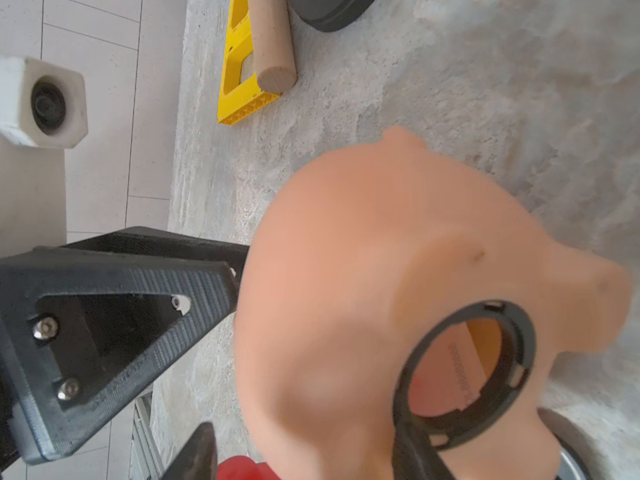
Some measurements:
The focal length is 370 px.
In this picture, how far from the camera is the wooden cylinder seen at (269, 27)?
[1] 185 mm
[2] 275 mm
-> [2]
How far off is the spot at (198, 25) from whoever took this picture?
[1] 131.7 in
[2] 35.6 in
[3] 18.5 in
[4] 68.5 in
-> [3]
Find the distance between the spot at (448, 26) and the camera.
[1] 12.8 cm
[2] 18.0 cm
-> [2]
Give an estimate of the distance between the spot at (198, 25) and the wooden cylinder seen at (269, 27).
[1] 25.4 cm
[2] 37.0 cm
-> [1]
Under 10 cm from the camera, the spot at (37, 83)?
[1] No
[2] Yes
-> [1]
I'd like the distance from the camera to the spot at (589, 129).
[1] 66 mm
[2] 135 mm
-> [2]
